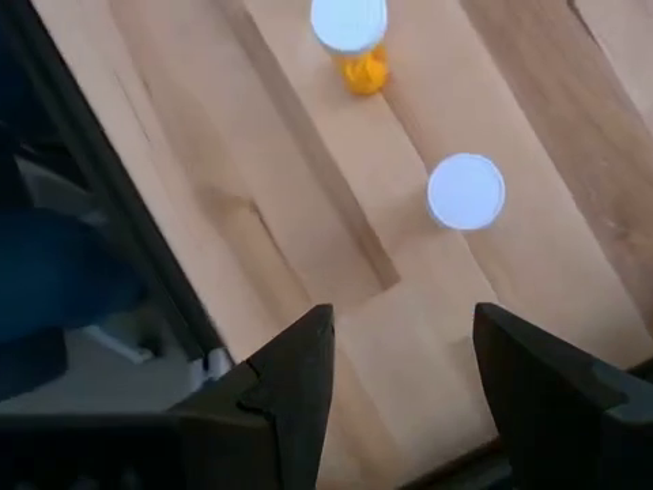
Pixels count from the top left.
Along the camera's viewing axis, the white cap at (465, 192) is 14.4 centimeters out.
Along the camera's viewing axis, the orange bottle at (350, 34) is 15.0 centimeters out.
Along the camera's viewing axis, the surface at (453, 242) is 20.6 centimeters out.
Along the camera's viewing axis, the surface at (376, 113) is 21.0 centimeters out.
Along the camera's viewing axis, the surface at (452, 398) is 20.9 centimeters out.
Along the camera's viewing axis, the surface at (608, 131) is 19.0 centimeters out.
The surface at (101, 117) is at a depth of 23.7 centimeters.
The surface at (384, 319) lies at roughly 21.4 centimeters from the camera.
